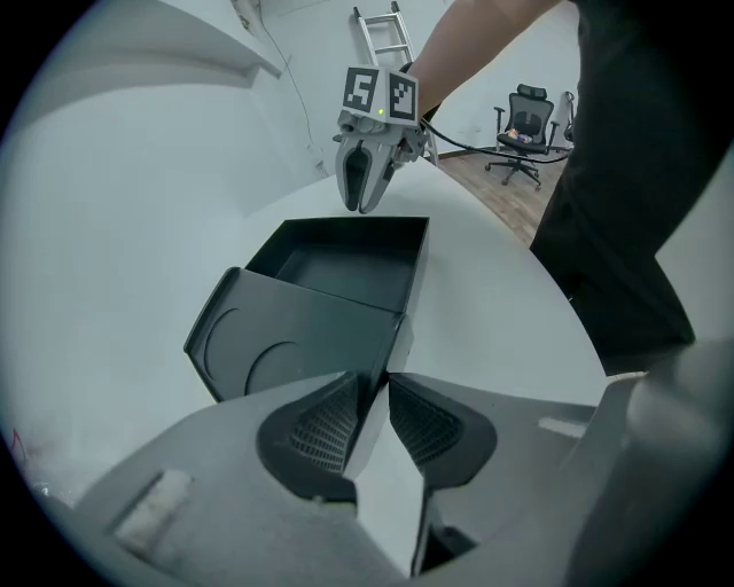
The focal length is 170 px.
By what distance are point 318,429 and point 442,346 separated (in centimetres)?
14.0

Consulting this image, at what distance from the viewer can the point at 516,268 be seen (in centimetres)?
18.1

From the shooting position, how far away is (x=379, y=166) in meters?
0.201

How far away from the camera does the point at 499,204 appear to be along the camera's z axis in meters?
1.170

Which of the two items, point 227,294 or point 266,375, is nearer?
point 266,375

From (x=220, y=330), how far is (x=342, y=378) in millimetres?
156

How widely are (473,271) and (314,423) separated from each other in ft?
0.728

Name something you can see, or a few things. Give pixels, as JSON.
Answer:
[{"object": "ladder", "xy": [375, 33]}]

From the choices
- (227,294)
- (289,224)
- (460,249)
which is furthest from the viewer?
(289,224)

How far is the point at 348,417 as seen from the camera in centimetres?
9.5

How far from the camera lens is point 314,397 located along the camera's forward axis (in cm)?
7.3

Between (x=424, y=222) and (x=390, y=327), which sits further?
(x=424, y=222)

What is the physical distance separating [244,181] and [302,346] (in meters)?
0.740

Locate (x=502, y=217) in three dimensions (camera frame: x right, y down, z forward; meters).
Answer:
(1.053, -0.582, 1.097)

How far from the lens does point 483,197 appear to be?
125.1cm

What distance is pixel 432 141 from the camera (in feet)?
4.244

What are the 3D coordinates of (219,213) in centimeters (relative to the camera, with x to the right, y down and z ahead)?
(-43.0, -22.4, 38.3)

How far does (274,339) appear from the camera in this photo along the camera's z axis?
0.135m
